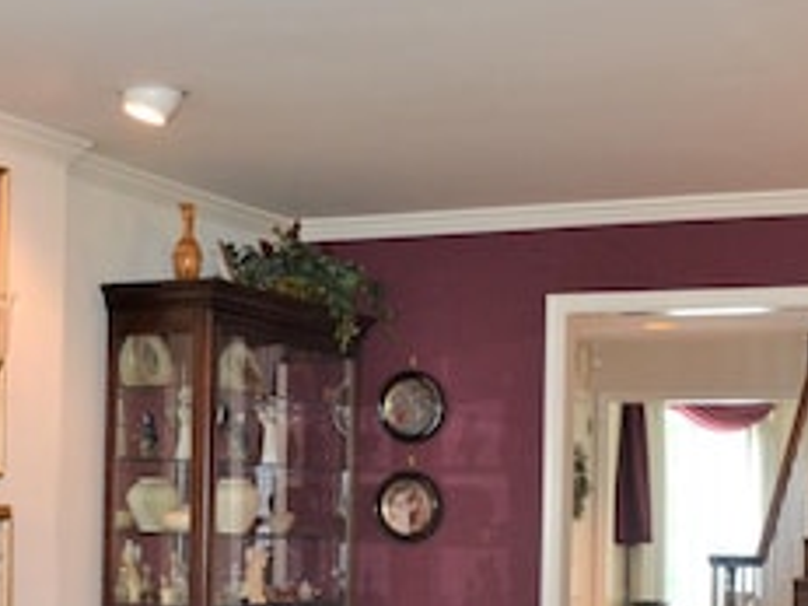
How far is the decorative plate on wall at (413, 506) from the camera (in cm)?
693.2
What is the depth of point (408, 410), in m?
6.926
